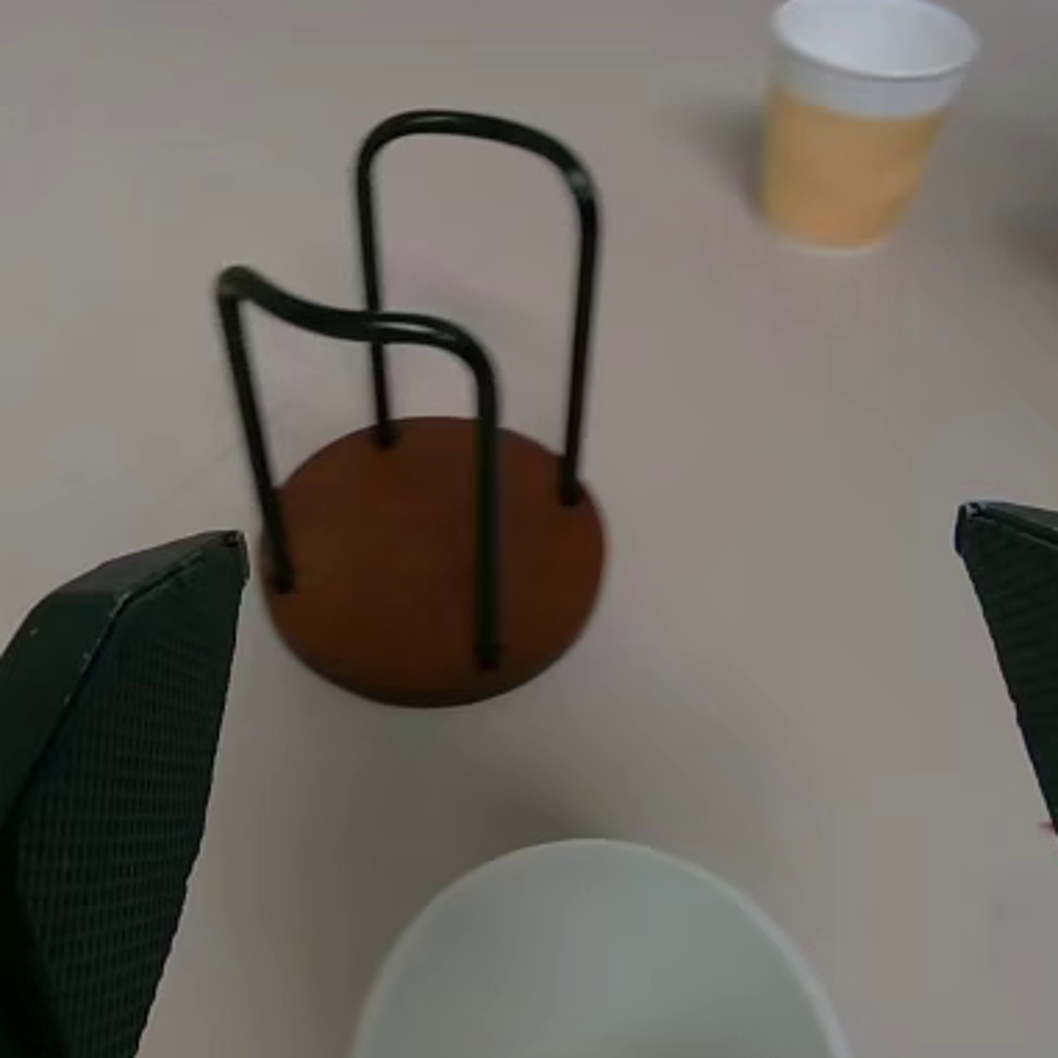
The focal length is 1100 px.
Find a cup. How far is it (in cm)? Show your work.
Pixel: (834, 168)
Endpoints: (768, 114), (940, 127)
Apparent size = √((940 - 768)² + (127 - 114)²) = 172 px
Physical size ≈ 6.1 cm
Distance = focal length · physical size / apparent size = 1100 · 6.1 / 172 = 39.0 cm
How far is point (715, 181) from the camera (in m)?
0.466
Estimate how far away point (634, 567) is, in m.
0.319
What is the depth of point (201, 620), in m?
0.092
